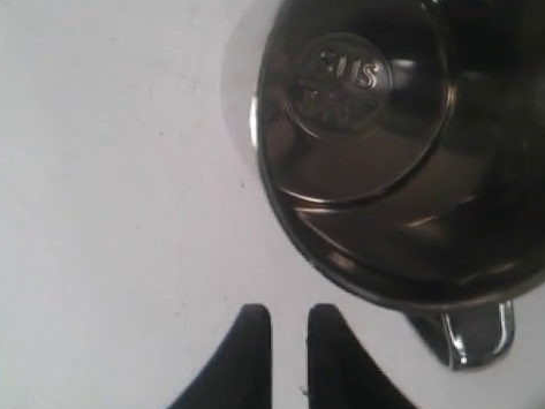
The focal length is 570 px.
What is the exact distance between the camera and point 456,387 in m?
0.216

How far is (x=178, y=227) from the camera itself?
0.184 metres

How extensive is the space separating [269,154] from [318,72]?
0.031m

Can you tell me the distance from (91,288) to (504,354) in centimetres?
15.3

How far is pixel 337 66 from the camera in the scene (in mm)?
182

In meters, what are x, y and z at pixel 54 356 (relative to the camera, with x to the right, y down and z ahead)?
(-0.069, 0.048, 0.183)

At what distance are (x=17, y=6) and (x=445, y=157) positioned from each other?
14.0cm

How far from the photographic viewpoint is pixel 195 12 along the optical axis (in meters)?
0.172

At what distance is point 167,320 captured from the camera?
0.619 feet

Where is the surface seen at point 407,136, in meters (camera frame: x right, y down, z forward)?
(0.046, -0.023, 0.192)

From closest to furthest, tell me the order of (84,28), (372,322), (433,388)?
(433,388) < (372,322) < (84,28)

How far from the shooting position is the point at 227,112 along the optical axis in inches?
7.09

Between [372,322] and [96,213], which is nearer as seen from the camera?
[372,322]

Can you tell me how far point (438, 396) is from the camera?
8.1cm

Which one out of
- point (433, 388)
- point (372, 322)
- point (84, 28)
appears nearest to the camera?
point (433, 388)

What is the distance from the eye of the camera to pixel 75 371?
0.608 feet

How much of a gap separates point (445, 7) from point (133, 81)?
0.336ft

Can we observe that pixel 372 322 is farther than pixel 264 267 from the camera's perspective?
No

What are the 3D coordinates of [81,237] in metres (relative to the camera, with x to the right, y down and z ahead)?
(-0.059, 0.010, 0.178)

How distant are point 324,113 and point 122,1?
0.228 ft

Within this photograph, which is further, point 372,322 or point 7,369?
point 7,369

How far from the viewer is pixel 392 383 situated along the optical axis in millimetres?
85

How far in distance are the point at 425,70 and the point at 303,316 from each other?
94mm
